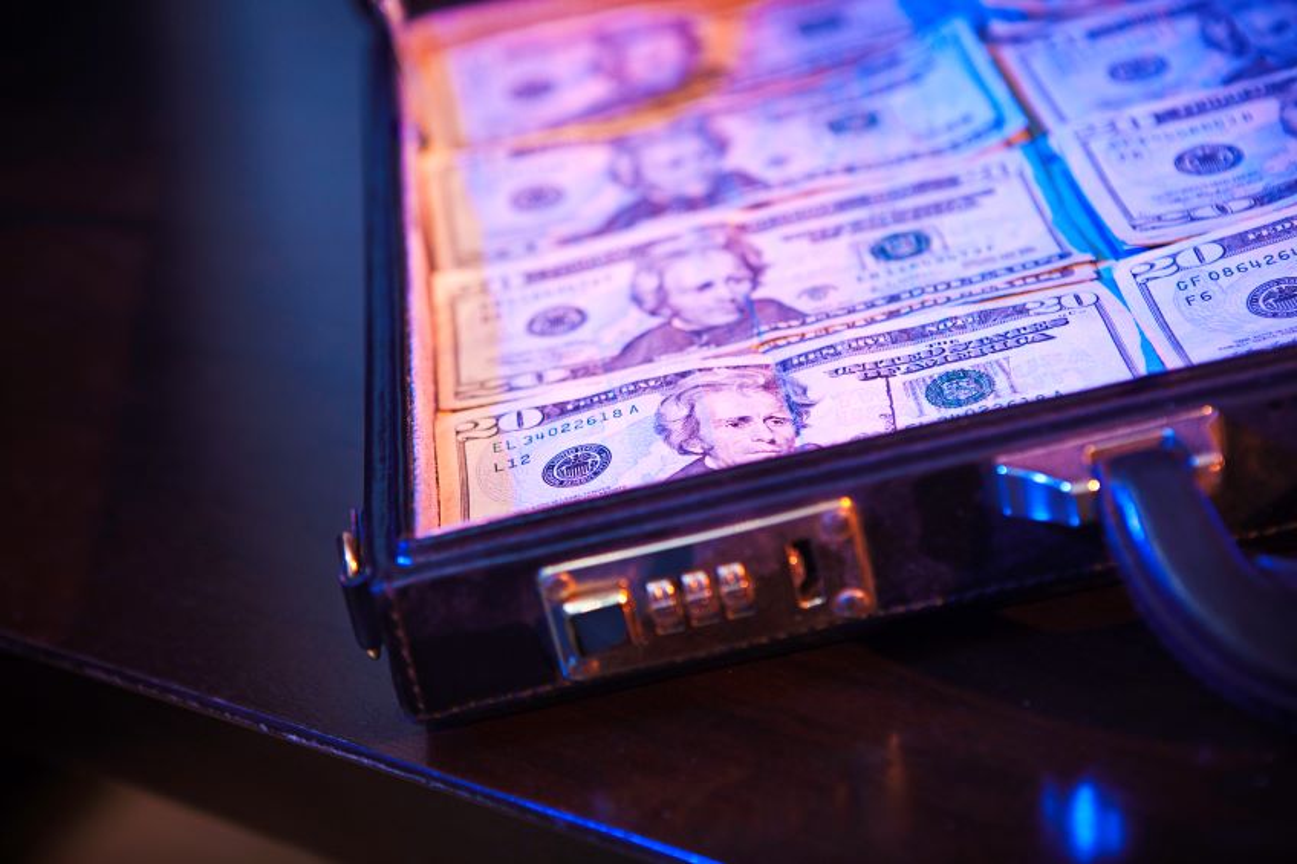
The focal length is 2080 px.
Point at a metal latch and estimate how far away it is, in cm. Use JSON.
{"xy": [708, 591], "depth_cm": 39.8}
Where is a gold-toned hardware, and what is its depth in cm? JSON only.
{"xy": [1077, 457], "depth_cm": 38.8}
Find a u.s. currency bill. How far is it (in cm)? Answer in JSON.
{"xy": [779, 399], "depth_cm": 45.3}
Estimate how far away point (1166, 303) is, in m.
0.449
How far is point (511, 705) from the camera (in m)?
0.416
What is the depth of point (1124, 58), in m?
0.556
